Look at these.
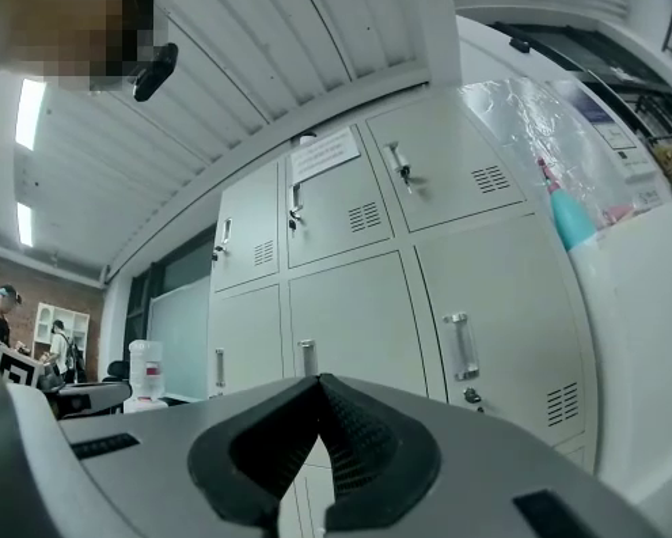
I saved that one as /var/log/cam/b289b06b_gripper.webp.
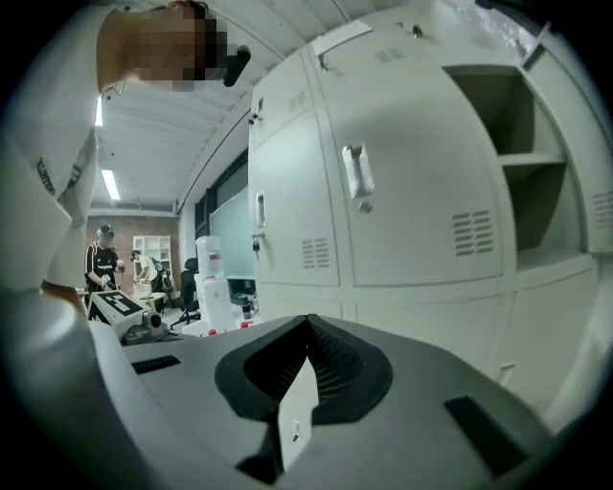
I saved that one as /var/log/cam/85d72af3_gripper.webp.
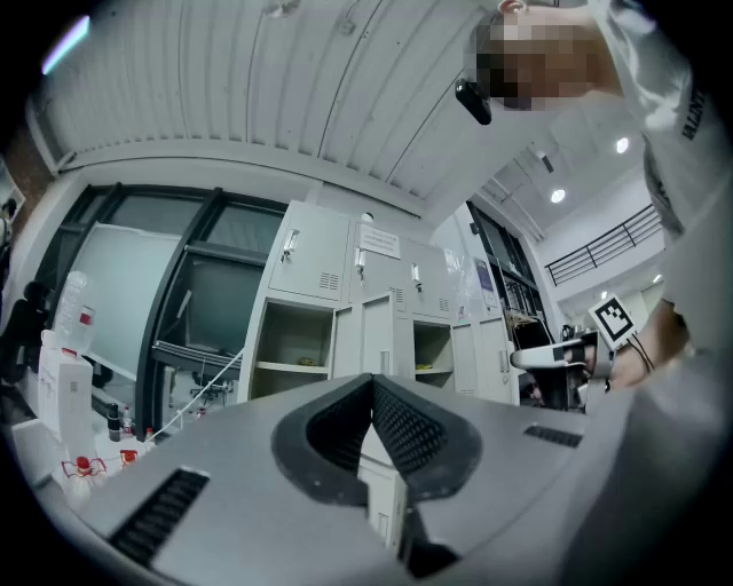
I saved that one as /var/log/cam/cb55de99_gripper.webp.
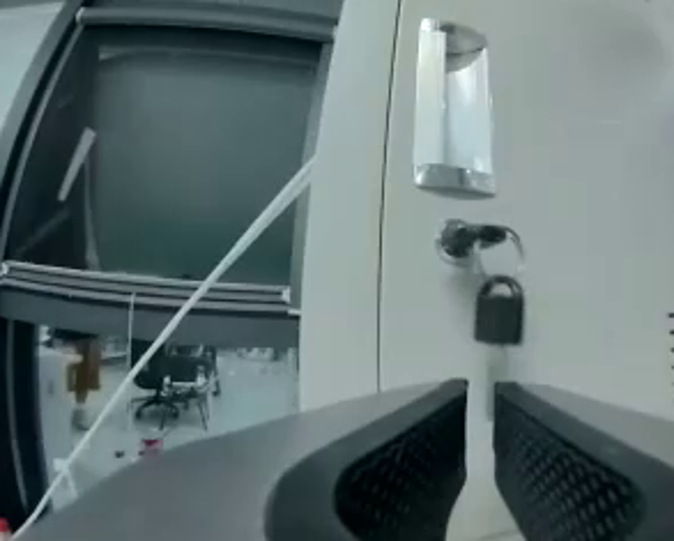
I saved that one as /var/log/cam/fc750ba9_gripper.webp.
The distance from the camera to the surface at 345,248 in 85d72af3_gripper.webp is 10.6 inches.
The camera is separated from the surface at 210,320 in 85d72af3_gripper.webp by 48.1 inches.
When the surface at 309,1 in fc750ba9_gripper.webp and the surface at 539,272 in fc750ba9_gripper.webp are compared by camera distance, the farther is the surface at 309,1 in fc750ba9_gripper.webp.
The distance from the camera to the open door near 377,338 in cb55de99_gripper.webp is 17.4 inches.
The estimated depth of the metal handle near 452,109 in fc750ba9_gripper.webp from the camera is 6.2 inches.
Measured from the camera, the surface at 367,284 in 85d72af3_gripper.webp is 9.7 inches away.
